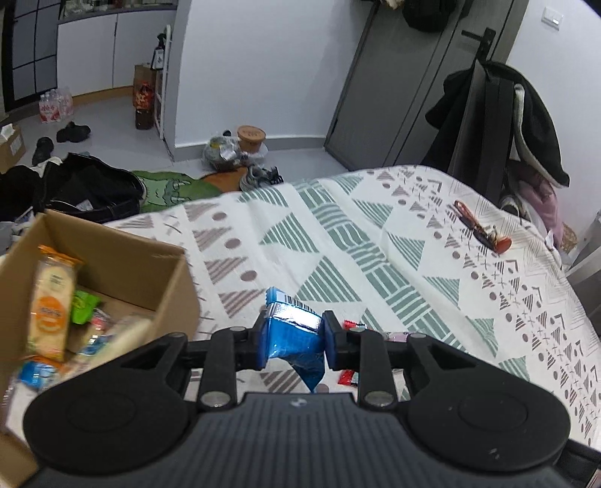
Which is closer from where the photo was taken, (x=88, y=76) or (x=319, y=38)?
(x=319, y=38)

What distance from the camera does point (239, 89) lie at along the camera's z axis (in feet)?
3.600

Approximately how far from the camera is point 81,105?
141.9cm

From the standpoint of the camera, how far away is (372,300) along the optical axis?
1.004ft

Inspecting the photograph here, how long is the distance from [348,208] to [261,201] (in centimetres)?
13.1

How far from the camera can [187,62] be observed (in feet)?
2.871

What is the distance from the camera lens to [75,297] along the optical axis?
18.6cm

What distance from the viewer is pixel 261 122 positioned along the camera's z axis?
129.5cm

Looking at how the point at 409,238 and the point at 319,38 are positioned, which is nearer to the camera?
the point at 409,238

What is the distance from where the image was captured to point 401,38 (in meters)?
0.988

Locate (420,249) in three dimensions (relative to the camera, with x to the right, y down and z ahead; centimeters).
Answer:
(18.3, -0.1, 39.0)

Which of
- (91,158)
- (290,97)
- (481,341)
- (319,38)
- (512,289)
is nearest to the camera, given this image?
(481,341)

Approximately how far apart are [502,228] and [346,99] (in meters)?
1.227

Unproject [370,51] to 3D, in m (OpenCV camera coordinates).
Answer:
(0.381, -1.047, 1.163)

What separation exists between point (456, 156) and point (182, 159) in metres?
1.126

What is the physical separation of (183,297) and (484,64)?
92.7cm

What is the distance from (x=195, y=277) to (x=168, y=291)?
125mm

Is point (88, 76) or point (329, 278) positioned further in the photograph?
point (88, 76)

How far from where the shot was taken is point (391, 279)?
1.084 ft

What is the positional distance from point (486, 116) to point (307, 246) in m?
0.607

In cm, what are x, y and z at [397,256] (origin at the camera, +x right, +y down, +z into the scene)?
(13.5, 0.9, 36.2)

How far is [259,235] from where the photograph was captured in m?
0.328

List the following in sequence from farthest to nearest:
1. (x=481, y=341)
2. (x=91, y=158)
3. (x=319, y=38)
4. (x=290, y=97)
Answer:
1. (x=290, y=97)
2. (x=319, y=38)
3. (x=91, y=158)
4. (x=481, y=341)
